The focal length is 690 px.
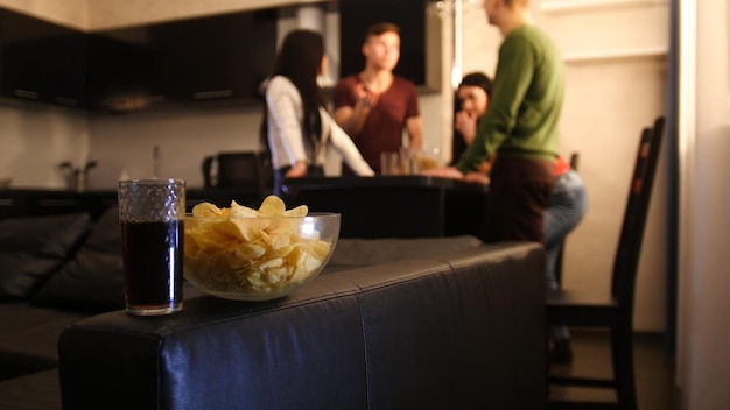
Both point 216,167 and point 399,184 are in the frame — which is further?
point 216,167

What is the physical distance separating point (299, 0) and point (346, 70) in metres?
0.71

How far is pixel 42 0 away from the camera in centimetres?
540

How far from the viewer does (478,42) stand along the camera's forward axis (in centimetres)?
457

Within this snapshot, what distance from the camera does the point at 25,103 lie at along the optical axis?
528 cm

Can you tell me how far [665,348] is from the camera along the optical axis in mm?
3781

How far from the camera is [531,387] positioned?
5.97ft

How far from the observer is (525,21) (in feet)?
7.76

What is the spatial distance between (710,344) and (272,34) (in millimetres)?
3809

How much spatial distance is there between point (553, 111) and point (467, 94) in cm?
137

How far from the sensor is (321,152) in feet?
10.3

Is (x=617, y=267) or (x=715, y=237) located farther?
(x=617, y=267)

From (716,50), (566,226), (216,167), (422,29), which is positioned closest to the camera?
(716,50)

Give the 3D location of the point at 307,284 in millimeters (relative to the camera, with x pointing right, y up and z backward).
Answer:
(-85, -117, -1008)

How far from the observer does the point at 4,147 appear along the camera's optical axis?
5.20 m

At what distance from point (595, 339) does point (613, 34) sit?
1869mm

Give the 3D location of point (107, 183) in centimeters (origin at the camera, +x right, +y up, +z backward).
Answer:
(-219, 18, -585)

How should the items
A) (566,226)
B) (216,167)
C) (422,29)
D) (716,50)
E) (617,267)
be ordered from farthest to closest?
(216,167) > (422,29) > (566,226) > (617,267) > (716,50)

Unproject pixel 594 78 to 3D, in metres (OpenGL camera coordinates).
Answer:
(1.44, 0.79, -4.32)

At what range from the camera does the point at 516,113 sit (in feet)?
7.40

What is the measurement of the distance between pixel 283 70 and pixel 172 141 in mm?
2680

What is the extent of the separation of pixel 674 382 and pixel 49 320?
252 cm

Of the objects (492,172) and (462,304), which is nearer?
(462,304)
